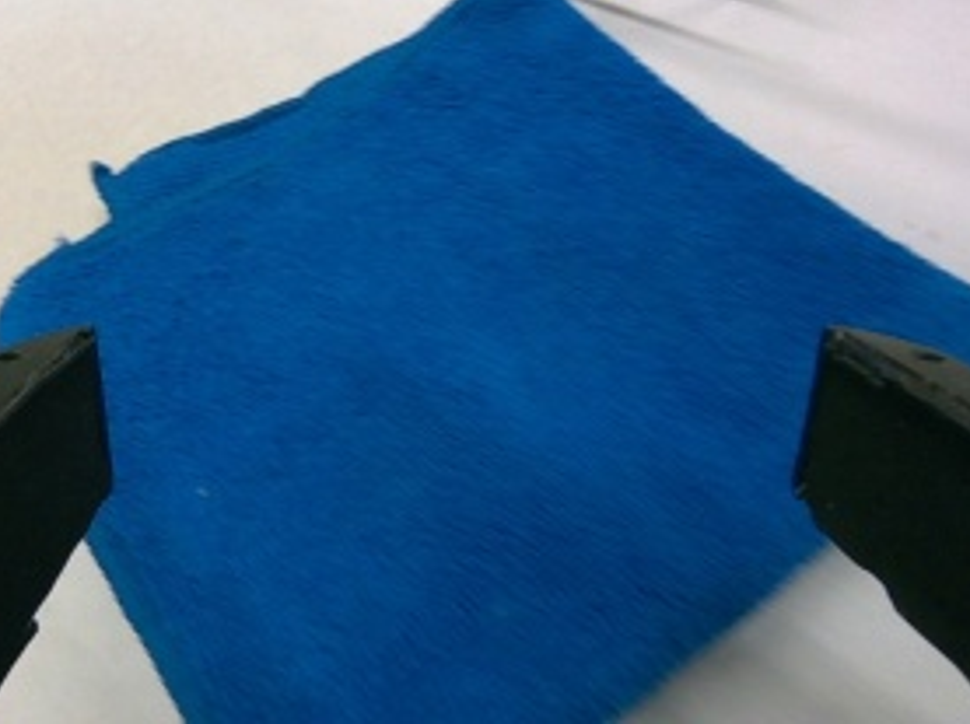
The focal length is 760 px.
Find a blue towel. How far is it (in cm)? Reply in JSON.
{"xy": [460, 292], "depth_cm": 16.7}
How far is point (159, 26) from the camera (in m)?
0.264
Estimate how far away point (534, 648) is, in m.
0.124
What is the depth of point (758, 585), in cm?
12.6
